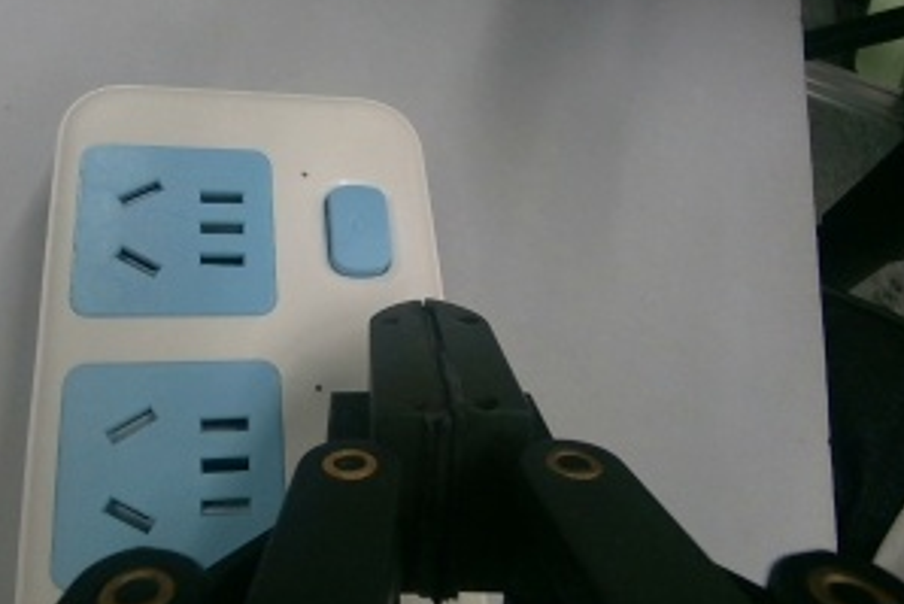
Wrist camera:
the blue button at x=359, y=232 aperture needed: 1.1 cm
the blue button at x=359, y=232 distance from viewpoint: 12.2 cm
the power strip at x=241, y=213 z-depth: 12.0 cm
